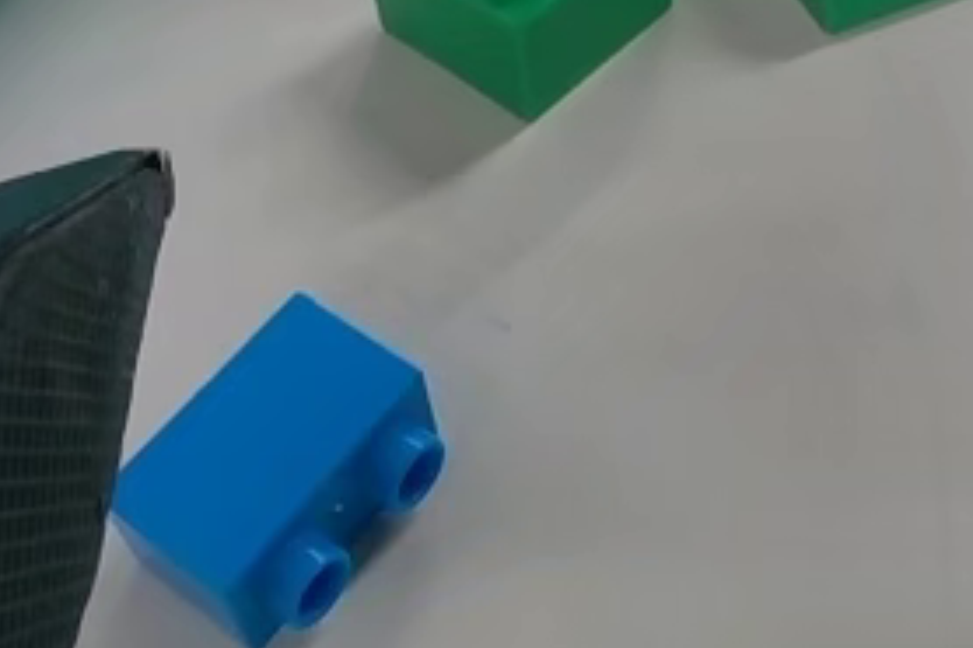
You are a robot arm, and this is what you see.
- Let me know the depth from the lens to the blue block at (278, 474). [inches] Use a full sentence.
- The z-distance from the camera to the blue block at (278, 474) is 5.6 inches.
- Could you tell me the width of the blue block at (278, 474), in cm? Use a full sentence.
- The breadth of the blue block at (278, 474) is about 3.3 centimetres.
